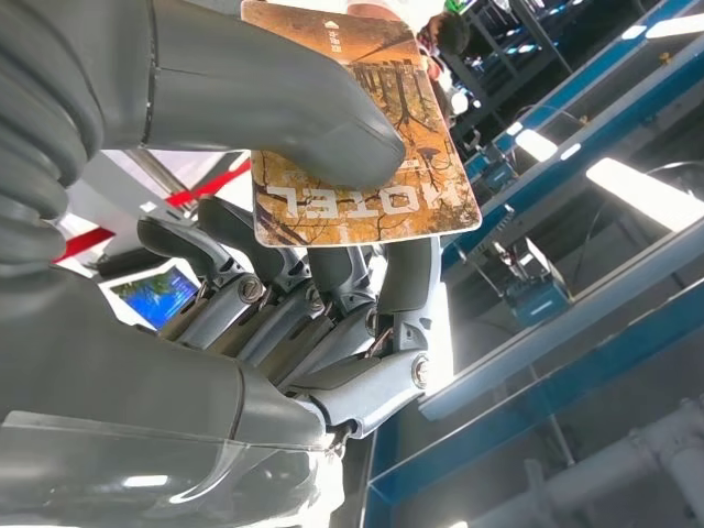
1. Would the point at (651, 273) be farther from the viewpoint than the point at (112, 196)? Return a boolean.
True
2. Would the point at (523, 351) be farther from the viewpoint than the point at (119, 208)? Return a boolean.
True
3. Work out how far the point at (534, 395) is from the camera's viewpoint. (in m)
Approx. 2.33 metres.
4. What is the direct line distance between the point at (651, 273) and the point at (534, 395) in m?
Approx. 0.82 metres.
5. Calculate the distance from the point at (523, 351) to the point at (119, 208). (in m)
Approx. 1.87 metres.
